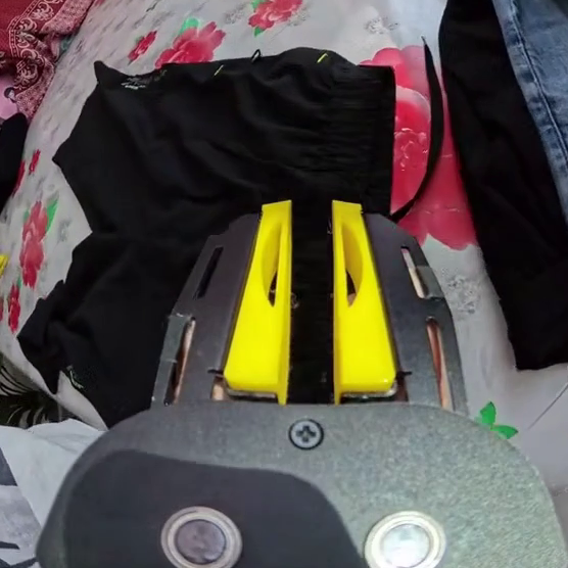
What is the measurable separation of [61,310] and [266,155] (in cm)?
42.9

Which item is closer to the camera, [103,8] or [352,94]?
[352,94]

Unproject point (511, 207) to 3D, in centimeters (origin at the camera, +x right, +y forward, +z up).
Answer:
(16.2, 16.1, 4.4)

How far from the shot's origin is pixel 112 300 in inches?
13.72

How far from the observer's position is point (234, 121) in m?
0.272

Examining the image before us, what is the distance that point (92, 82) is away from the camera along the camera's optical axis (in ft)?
1.629

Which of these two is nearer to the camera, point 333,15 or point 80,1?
point 333,15

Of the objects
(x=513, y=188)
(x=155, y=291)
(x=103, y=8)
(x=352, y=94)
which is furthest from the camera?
(x=103, y=8)

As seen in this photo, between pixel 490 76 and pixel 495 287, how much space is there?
0.178m

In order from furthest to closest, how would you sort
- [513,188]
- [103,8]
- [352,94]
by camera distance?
[103,8], [352,94], [513,188]

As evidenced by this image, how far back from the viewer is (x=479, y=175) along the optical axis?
0.558 feet

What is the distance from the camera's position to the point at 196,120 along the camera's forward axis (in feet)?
0.974

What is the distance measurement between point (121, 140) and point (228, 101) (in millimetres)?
202

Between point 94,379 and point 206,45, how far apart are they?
527mm

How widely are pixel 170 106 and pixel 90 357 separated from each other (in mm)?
371

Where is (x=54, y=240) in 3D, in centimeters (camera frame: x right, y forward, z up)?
(-47.8, 48.4, 6.0)

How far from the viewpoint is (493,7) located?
0.143 meters

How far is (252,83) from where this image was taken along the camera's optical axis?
0.259 meters

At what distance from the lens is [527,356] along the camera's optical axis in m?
0.160

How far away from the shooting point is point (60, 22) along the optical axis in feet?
1.984

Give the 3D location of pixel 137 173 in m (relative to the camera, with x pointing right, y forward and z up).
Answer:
(-0.198, 0.332, 0.137)

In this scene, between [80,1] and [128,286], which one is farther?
[80,1]
